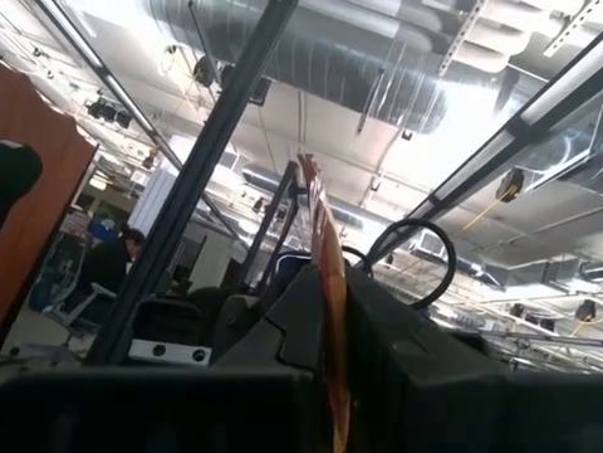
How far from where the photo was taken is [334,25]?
2.198 m

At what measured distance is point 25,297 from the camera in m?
3.079

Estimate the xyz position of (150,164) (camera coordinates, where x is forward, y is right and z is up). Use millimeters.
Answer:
(4756, -1808, 742)

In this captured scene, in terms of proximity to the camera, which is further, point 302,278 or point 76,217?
point 76,217

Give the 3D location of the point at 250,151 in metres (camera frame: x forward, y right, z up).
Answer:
(4.570, -0.581, 0.846)

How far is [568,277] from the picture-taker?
171.08 inches

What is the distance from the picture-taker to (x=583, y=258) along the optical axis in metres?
4.315

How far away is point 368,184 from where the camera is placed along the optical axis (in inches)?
165.29

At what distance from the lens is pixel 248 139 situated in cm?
431.5

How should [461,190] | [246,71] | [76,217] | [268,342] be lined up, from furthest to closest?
[76,217], [461,190], [246,71], [268,342]

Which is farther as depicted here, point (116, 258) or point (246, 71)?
point (116, 258)

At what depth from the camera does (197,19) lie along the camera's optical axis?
2.541 m

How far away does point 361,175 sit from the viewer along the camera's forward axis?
4.081 m

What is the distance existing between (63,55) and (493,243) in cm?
501.7

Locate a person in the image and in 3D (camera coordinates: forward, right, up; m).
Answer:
(111,263), at (3.053, -1.464, -0.284)

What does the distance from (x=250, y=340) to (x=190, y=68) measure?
381.3 centimetres

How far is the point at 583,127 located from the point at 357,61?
1.254 meters

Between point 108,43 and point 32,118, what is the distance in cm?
131.9
